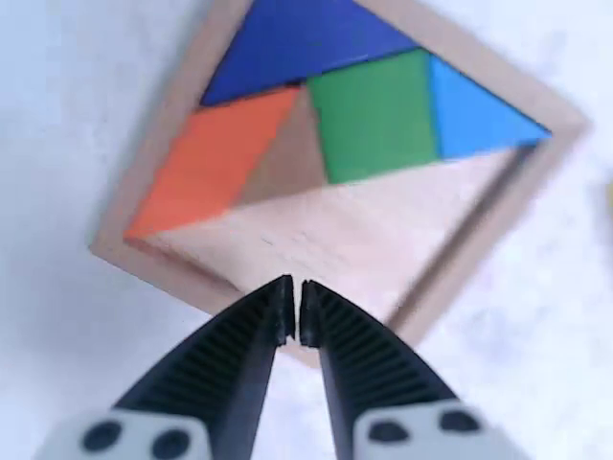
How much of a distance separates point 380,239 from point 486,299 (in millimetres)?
50

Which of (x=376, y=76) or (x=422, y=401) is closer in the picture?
(x=422, y=401)

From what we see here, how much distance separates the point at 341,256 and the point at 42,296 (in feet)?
0.399

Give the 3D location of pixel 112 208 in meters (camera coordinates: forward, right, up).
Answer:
(0.163, -0.071, 0.006)

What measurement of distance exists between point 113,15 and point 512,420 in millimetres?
223

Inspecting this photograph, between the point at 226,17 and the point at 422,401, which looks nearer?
the point at 422,401

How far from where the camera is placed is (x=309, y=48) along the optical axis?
5.81 inches

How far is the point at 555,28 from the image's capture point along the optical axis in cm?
14.8

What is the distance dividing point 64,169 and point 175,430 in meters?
0.124

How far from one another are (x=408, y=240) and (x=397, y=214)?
0.011 meters

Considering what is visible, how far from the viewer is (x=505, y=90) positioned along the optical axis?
151 mm

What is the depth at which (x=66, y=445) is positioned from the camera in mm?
70

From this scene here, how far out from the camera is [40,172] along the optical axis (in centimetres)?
16.3

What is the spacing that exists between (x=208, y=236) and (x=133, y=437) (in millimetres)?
99

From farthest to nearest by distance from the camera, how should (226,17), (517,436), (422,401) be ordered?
1. (517,436)
2. (226,17)
3. (422,401)

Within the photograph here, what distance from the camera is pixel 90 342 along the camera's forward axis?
181mm

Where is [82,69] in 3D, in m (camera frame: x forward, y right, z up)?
(0.155, -0.078, 0.055)

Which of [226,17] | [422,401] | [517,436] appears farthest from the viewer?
[517,436]

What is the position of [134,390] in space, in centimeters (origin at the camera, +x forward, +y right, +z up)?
(8.7, -3.3, -3.3)

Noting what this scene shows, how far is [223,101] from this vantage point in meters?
0.152

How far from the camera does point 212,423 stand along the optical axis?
0.260ft

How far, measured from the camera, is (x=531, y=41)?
0.490 ft
